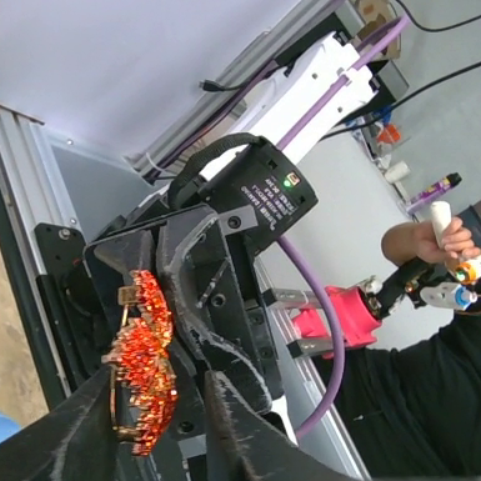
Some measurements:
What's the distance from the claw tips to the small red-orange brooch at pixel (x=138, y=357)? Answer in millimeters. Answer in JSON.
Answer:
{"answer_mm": 31}
